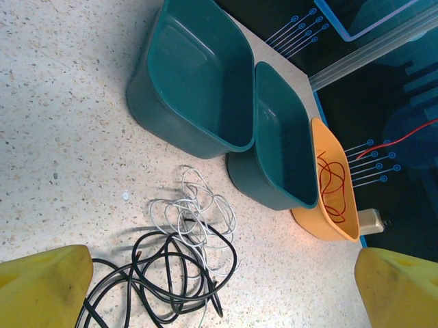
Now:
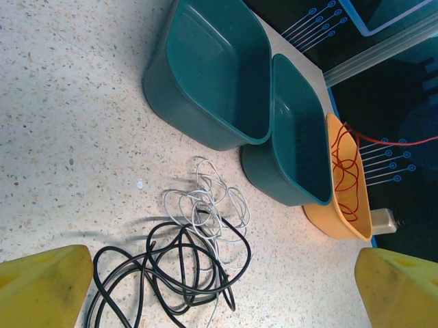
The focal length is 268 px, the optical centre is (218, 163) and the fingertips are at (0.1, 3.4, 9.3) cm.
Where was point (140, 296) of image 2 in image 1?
[127, 307]
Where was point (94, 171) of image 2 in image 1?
[78, 185]
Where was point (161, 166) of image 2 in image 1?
[146, 176]
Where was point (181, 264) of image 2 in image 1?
[168, 273]
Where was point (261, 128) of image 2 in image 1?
[245, 135]
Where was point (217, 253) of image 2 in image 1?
[205, 260]
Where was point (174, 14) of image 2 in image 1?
[156, 26]
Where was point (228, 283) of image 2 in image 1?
[214, 290]
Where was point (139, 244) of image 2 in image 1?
[126, 255]
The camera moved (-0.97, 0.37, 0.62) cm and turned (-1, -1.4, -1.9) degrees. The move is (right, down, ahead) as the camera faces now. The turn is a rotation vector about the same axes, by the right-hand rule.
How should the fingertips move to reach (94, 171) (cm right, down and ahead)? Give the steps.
Match in image 1: (78, 185)
Lens distortion: small
Corrected for the turn = (78, 185) rotated by (1, 1.4, 1.9) degrees = (86, 176)
Parallax in x = 86 - 94 = -8 px, too small to triangulate
Estimated depth ≈ 22.9 cm
Right of the camera ≈ -10.8 cm
Down from the camera ≈ 0.7 cm
Offset = (right, down, depth) - fingertips = (-10.8, 0.7, 22.9) - (0.1, 3.4, 9.3) = (-10.9, -2.7, 13.6) cm
Between the fingers? no
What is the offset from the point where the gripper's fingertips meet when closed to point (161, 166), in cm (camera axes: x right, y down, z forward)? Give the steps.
Match in image 1: (146, 176)
Lens distortion: small
Corrected for the turn = (146, 176) rotated by (1, 1.4, 1.9) degrees = (153, 169)
Parallax in x = 153 - 161 = -8 px, too small to triangulate
Estimated depth ≈ 28.1 cm
Right of the camera = (x - centre x) × depth / focal length = (161 - 218) × 28.1 / 268 = -6.0 cm
Down from the camera = (y - centre y) × depth / focal length = (166 - 163) × 28.1 / 268 = 0.3 cm
Offset = (right, down, depth) - fingertips = (-6.0, 0.3, 28.1) - (0.1, 3.4, 9.3) = (-6.1, -3.1, 18.8) cm
Between the fingers? no
